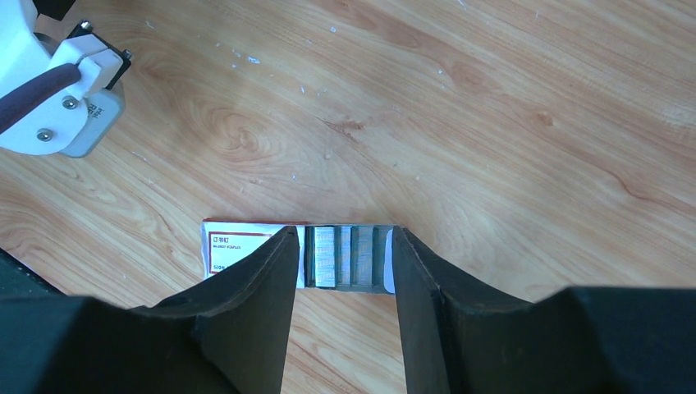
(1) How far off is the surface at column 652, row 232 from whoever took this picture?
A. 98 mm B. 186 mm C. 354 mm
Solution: B.
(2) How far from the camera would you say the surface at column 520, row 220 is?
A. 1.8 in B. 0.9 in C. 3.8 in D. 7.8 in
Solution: D.
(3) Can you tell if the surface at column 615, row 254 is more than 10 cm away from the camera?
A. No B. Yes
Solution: B.
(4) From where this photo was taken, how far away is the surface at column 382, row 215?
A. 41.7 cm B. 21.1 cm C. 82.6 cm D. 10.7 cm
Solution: B.
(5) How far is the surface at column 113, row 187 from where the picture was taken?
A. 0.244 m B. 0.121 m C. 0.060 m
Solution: A.
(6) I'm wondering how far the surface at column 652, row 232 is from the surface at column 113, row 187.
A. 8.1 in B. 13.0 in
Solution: B.
